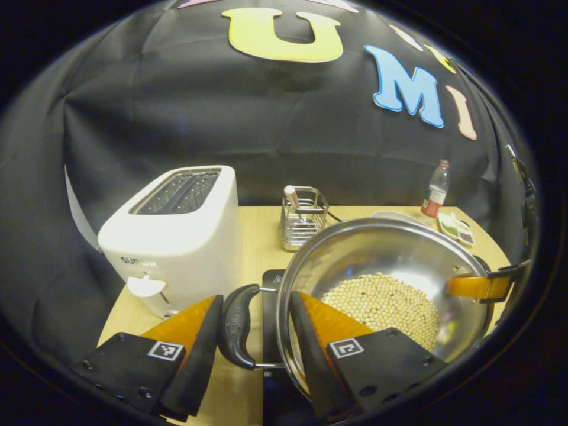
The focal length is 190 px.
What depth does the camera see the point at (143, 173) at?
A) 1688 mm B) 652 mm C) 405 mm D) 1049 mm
C
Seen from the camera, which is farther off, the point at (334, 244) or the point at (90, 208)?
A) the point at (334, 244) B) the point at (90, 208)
B
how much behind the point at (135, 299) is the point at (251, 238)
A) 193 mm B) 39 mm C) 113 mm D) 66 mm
A
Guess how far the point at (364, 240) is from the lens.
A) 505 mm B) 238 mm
B
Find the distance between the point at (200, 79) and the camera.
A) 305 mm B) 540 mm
A
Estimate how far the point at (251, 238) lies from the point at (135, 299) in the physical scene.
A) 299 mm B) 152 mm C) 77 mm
A
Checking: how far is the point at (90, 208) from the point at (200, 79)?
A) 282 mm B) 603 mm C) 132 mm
B
